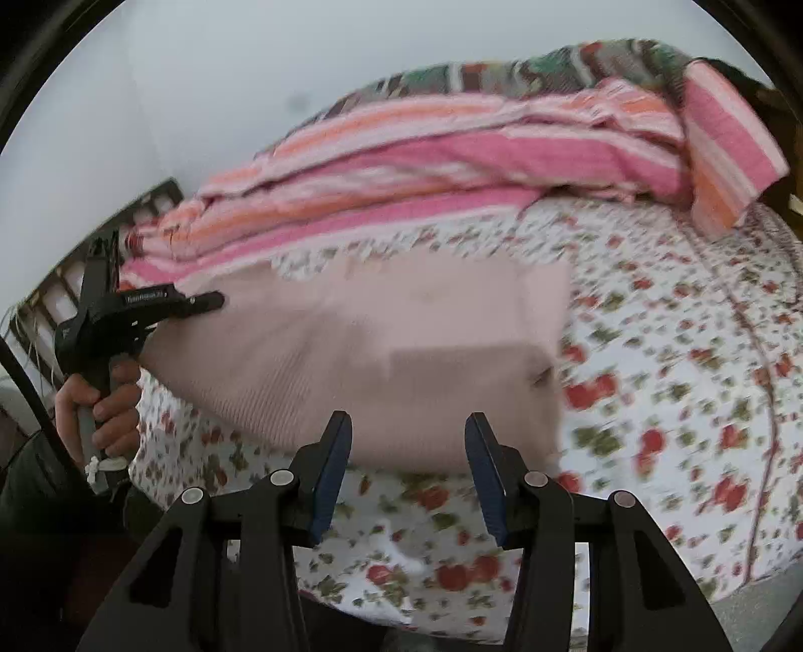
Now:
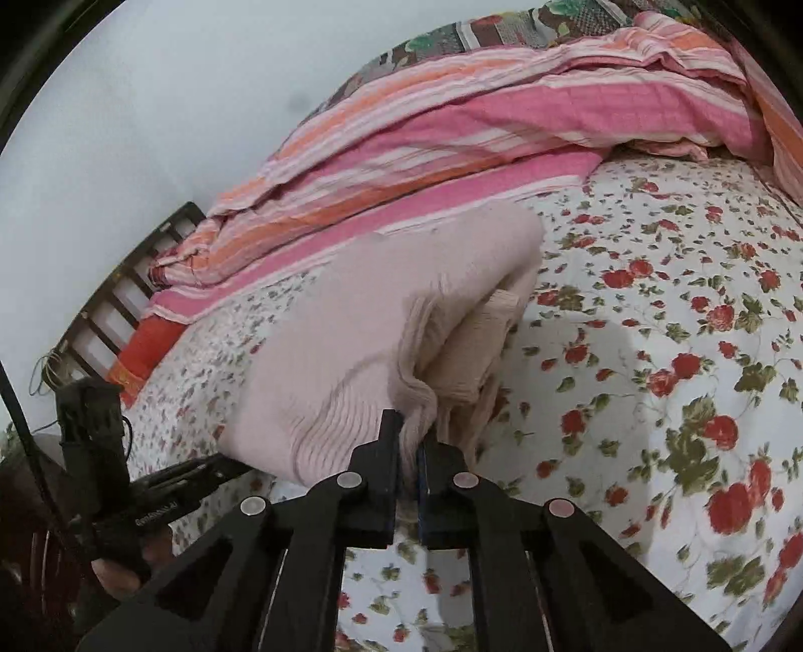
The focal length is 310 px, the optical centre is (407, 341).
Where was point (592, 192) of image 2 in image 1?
[523, 219]
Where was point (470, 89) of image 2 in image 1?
[445, 128]
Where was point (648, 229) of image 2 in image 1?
[555, 249]
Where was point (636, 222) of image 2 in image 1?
[548, 243]
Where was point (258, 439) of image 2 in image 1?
moved
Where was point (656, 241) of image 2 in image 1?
[557, 258]
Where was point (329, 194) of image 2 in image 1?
[314, 195]
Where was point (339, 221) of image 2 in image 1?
[317, 219]
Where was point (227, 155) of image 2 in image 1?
[217, 140]
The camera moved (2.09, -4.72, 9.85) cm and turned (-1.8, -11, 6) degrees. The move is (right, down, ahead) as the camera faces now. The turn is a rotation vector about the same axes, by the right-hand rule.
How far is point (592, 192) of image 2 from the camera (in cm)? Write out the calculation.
Same point in image 1: (523, 219)
Lens distortion: too large to triangulate
Depth ≈ 26.5 cm
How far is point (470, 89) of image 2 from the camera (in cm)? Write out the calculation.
Same point in image 1: (445, 128)
Lens distortion: too large to triangulate
Depth ≈ 29.3 cm
